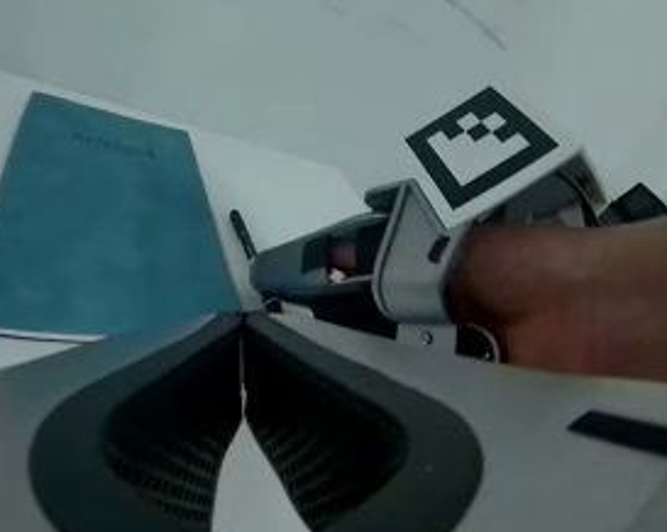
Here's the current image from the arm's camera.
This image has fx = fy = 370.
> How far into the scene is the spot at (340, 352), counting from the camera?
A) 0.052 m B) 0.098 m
B) 0.098 m
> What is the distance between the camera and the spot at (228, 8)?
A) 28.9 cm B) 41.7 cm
B) 41.7 cm
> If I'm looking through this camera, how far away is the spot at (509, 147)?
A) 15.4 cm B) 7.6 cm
A) 15.4 cm
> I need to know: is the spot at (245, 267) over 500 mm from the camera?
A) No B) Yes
A) No
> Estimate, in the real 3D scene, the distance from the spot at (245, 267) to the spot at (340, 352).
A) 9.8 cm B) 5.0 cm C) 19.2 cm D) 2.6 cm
C) 19.2 cm
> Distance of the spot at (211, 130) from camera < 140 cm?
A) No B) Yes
B) Yes
